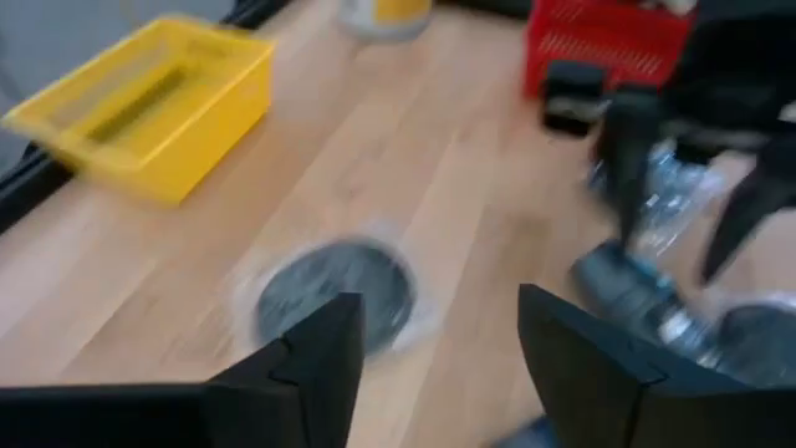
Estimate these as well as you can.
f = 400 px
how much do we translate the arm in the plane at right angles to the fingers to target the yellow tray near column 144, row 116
Jog 229 mm to the left and 30 mm up.
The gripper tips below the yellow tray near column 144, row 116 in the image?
Yes.
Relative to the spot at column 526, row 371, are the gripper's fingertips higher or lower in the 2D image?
The gripper's fingertips are higher in the 2D image.
